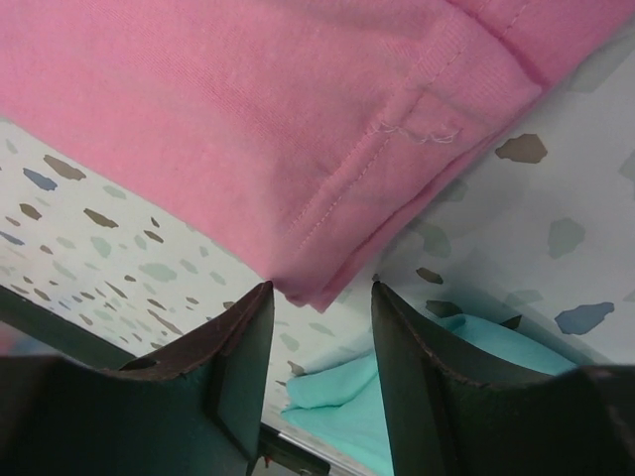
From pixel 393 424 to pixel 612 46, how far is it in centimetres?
9.5

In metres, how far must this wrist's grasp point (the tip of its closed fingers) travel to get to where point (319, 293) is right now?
0.002

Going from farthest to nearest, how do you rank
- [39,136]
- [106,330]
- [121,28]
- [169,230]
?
[106,330] > [169,230] > [39,136] > [121,28]

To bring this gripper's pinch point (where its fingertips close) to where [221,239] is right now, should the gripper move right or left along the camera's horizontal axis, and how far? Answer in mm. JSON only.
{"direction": "left", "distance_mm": 40}

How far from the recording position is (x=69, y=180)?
177mm

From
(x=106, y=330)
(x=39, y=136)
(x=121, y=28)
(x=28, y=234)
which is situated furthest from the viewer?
(x=106, y=330)

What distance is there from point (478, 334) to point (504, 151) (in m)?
0.061

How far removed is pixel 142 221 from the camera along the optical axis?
0.181m

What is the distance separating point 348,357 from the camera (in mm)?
210

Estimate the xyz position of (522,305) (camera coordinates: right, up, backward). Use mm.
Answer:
(68, -21, -134)

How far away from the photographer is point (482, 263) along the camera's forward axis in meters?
0.126

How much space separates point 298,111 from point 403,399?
0.254 ft

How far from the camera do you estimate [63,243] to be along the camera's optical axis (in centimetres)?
23.2

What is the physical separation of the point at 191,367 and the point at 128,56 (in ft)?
0.305

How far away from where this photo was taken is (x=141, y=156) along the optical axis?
5.52 inches

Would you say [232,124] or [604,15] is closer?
[604,15]

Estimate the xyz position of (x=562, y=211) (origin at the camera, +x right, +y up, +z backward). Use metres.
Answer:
(0.063, 0.009, -0.103)

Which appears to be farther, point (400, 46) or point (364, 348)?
point (364, 348)

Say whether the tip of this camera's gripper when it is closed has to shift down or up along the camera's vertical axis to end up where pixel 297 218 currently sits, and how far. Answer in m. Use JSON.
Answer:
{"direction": "up", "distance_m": 0.026}

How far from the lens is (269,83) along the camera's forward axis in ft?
0.338

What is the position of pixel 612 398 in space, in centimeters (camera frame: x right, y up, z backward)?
(2.4, -1.3, -3.2)

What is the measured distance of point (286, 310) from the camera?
0.643 feet

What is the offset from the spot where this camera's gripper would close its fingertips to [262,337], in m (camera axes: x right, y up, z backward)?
(-0.017, -0.010, 0.033)

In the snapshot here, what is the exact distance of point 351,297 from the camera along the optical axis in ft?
0.547

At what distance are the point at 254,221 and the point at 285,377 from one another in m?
0.159

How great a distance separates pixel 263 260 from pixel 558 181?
3.99 inches

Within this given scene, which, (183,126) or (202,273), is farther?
(202,273)
